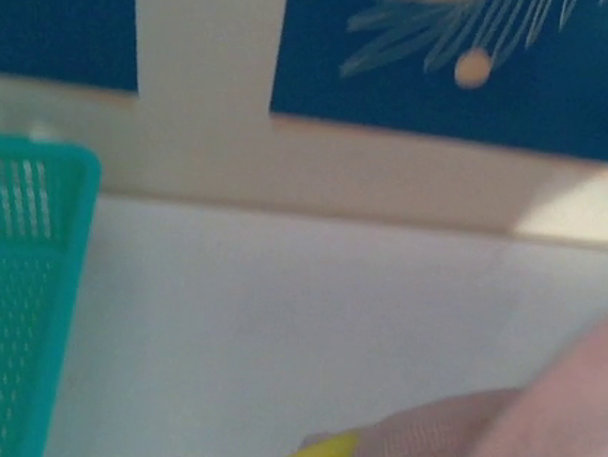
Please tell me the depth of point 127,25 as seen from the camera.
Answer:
Approximately 51.9 centimetres.
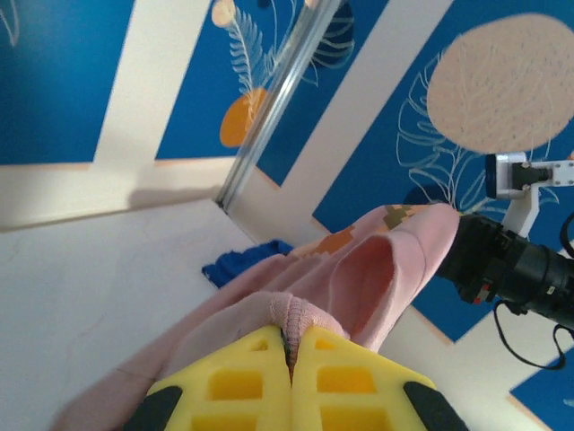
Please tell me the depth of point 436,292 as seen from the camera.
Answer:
Approximately 72.5 centimetres.
